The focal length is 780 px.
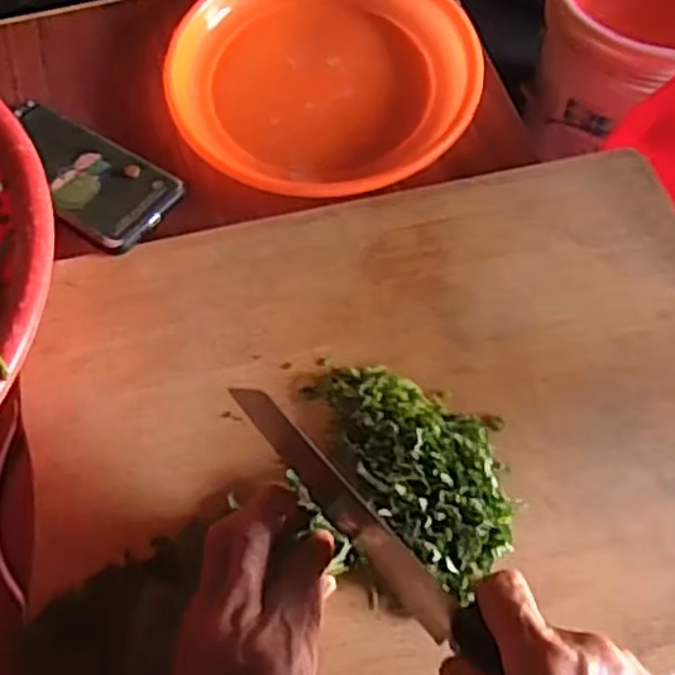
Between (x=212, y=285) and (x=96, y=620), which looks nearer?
(x=96, y=620)

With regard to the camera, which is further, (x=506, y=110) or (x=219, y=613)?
(x=506, y=110)

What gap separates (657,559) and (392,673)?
15.5cm

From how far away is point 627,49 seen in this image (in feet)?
2.92

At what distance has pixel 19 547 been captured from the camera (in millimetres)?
440

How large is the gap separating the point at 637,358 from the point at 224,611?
0.29 meters

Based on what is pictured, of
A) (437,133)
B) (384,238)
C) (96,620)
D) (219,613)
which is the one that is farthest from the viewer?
(437,133)

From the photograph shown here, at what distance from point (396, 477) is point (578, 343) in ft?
0.48

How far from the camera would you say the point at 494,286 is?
49.8 cm

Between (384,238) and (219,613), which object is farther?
(384,238)

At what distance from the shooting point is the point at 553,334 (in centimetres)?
48.9

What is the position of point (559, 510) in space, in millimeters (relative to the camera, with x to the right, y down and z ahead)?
(121, 94, 446)

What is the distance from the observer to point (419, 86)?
0.59 meters

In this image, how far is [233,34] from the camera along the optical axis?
583mm

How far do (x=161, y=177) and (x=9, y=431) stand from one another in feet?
0.64

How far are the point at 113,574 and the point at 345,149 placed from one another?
33.1 cm

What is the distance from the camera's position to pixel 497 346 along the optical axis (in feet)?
1.59

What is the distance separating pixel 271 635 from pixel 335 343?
18.5 centimetres

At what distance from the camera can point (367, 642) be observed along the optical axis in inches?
16.38

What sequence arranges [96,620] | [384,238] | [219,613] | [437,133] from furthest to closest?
[437,133] > [384,238] > [96,620] > [219,613]

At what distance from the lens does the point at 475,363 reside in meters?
0.48

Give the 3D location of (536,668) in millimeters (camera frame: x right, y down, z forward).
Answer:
(73, 121, 304)

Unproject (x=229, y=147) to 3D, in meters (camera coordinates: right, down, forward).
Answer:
(-0.080, -0.140, 0.562)
